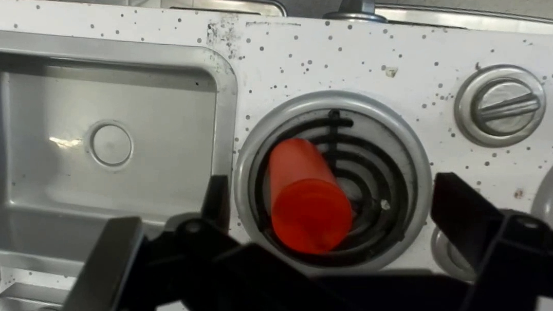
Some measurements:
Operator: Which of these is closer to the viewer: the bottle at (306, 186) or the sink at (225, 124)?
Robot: the bottle
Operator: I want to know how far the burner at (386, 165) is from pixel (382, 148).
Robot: around 12 mm
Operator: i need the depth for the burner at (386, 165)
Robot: around 251 mm
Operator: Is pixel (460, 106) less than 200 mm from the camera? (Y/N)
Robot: N
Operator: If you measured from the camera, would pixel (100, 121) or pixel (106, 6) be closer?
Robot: pixel (106, 6)
